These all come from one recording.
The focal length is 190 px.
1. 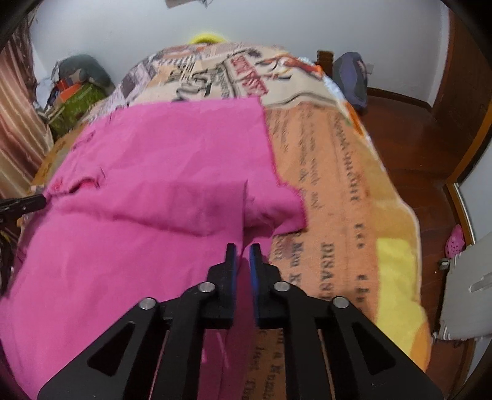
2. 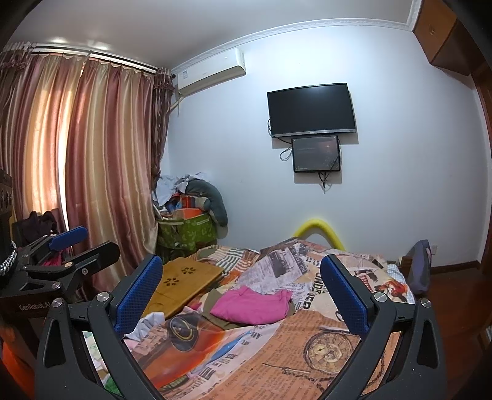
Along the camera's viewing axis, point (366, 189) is 1325 mm out.
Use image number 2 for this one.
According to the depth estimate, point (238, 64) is 1501 mm from the camera.
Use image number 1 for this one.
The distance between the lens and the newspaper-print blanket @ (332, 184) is 165 mm.
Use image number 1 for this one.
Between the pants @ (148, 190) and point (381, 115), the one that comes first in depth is the pants @ (148, 190).
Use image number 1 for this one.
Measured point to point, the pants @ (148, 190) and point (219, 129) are 121 mm apart.
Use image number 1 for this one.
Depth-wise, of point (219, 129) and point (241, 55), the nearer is point (219, 129).
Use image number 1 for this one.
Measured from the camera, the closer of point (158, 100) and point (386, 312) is point (386, 312).
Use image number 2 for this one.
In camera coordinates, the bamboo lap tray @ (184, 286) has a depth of 805 mm.
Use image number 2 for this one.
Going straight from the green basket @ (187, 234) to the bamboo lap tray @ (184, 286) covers 876 mm.
